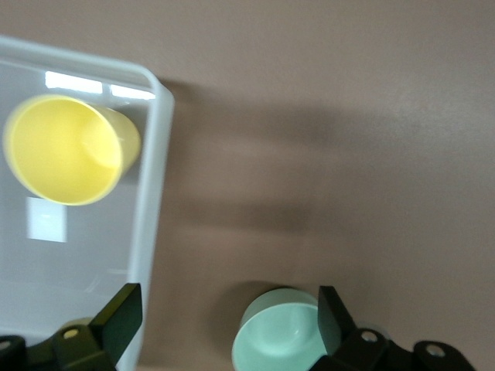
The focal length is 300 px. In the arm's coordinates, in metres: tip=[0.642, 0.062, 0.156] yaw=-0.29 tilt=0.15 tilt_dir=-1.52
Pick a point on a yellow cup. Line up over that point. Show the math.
Yellow cup: at (69, 148)
Spot straight below the gripper: (232, 213)
Error right in the picture ≈ -0.136 m
Error up in the picture ≈ 0.076 m
Picture right, in the arm's axes = (cos(yaw), sin(yaw)) = (cos(-0.29), sin(-0.29)) = (0.958, -0.286)
Picture up, in the arm's axes = (-sin(yaw), cos(yaw)) = (0.286, 0.958)
Move = error right × picture right + error up × picture up = -0.136 × (0.958, -0.286) + 0.076 × (0.286, 0.958) = (-0.109, 0.112) m
Goal = tip + move = (0.642, 0.062) + (-0.109, 0.112) = (0.533, 0.174) m
Distance to move = √((-0.109)² + 0.112²) = 0.156 m
Lined up already (within 0.02 m)? 0.156 ≥ 0.02, so no
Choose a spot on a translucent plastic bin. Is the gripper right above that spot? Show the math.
Translucent plastic bin: at (67, 256)
Spot straight below the gripper: (232, 213)
Error right in the picture ≈ -0.179 m
Error up in the picture ≈ -0.042 m
Picture right, in the arm's axes = (cos(yaw), sin(yaw)) = (cos(-0.29), sin(-0.29)) = (0.958, -0.286)
Picture up, in the arm's axes = (-sin(yaw), cos(yaw)) = (0.286, 0.958)
Move = error right × picture right + error up × picture up = -0.179 × (0.958, -0.286) + (-0.042) × (0.286, 0.958) = (-0.183, 0.011) m
Goal = tip + move = (0.642, 0.062) + (-0.183, 0.011) = (0.459, 0.073) m
Distance to move = √((-0.183)² + 0.011²) = 0.183 m
Lined up (within 0.02 m)? 0.183 ≥ 0.02, so no
